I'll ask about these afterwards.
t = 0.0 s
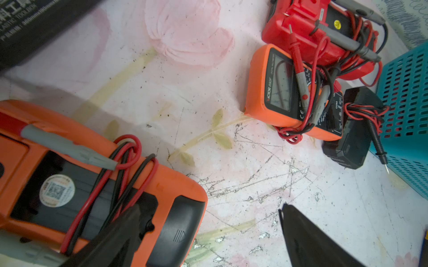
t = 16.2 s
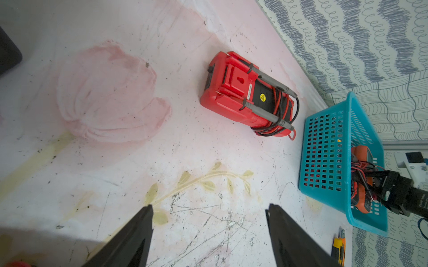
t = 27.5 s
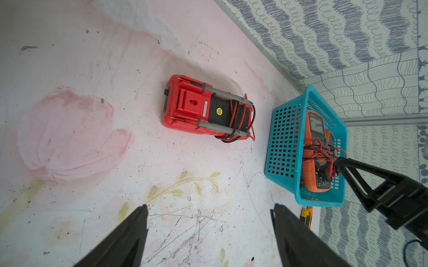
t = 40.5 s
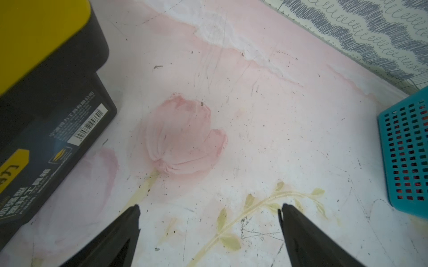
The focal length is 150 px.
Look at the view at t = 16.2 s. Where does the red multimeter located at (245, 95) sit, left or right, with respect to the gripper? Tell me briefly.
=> I'm going with right.
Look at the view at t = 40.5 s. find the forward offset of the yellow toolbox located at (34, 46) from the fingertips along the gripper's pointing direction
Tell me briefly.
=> 1.1cm in the pointing direction.
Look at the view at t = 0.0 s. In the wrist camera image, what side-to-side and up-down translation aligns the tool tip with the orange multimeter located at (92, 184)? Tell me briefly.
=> Approximately 8.5cm to the left and 0.6cm up.
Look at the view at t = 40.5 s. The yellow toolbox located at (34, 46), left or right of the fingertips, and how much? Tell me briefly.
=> 7.7cm to the left.
